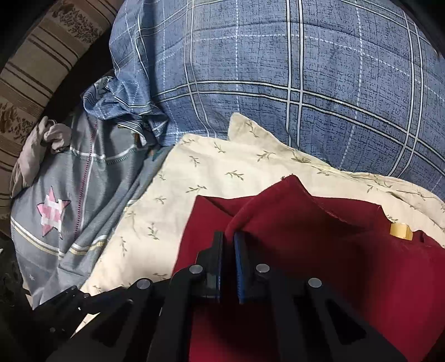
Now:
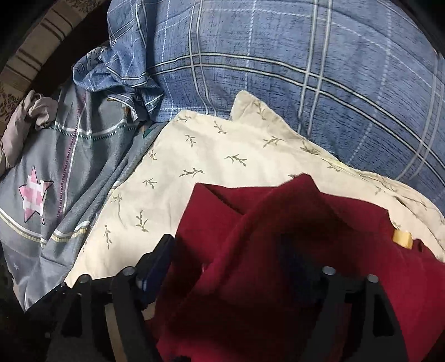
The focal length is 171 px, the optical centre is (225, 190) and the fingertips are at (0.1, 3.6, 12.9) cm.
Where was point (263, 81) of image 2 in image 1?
[252, 102]
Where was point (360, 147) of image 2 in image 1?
[348, 150]
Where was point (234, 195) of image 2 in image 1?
[232, 204]
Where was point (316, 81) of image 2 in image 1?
[298, 95]
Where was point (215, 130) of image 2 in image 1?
[215, 150]
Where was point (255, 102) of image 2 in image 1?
[247, 122]
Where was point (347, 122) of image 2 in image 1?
[331, 129]
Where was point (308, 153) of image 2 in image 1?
[299, 162]
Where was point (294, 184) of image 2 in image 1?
[280, 185]
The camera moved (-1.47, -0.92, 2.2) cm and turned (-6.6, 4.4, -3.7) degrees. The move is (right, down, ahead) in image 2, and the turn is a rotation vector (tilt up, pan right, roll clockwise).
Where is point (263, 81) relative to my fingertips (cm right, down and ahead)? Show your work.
Same point in image 1: (252, 102)
Lens distortion: too large to triangulate
Estimated depth ≈ 15.6 cm
Right of the camera ≈ 4.1 cm
Down from the camera ≈ -12.0 cm
Offset = (right, down, depth) - fingertips = (4.1, -12.0, 15.6) - (0.1, 3.6, 12.9) = (4.0, -15.6, 2.7) cm
Between the fingers? no
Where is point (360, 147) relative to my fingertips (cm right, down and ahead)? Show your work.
Same point in image 1: (348, 150)
Lens distortion: too large to triangulate
Estimated depth ≈ 14.1 cm
Right of the camera ≈ 14.9 cm
Down from the camera ≈ -4.7 cm
Offset = (right, down, depth) - fingertips = (14.9, -4.7, 14.1) - (0.1, 3.6, 12.9) = (14.8, -8.3, 1.2) cm
Between the fingers? no
